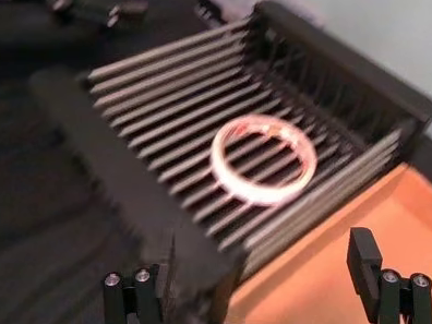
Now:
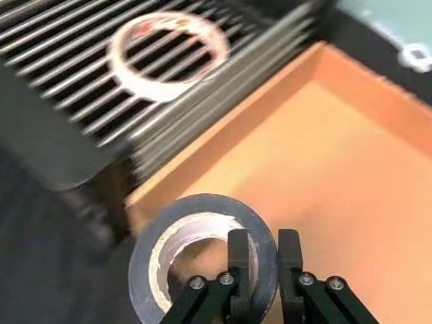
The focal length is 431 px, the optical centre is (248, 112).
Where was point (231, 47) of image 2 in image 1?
[318, 155]
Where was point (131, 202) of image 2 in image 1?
[232, 302]
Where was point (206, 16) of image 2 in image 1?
[295, 123]
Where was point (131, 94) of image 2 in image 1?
[227, 190]
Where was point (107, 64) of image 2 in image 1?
[208, 159]
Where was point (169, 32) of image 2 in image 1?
[263, 135]
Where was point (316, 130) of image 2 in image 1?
[395, 248]
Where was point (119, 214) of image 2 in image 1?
[219, 312]
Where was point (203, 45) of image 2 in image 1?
[292, 151]
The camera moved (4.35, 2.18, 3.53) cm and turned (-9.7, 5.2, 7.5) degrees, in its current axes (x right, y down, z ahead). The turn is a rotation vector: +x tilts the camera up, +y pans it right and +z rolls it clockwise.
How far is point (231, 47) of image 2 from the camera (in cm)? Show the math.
In image 1: (318, 155)
Lens distortion: small
With the camera's turn undone = (318, 155) rotated by (9.7, -5.2, -7.5) degrees = (278, 75)
Shift in x = 278 - 231 = 47 px
Pixels from centre = 278 - 248 = 30 px
Depth = (focal length · move right - pixels from centre · move ahead) / shift = (431 · 4.35 - 30 · 3.53) / 47 = (1874.85 - 105.9) / 47 = 1768.95 / 47 = 37.6 cm
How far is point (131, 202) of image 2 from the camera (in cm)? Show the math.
In image 1: (232, 302)
Lens distortion: small
With the camera's turn undone = (232, 302) rotated by (9.7, -5.2, -7.5) degrees = (214, 224)
Shift in x = 214 - 131 = 83 px
Pixels from centre = 214 - 248 = -34 px
Depth = (focal length · move right - pixels from centre · move ahead) / shift = (431 · 4.35 - (-34) · 3.53) / 83 = (1874.85 - (-120.02)) / 83 = 1994.87 / 83 = 24.0 cm
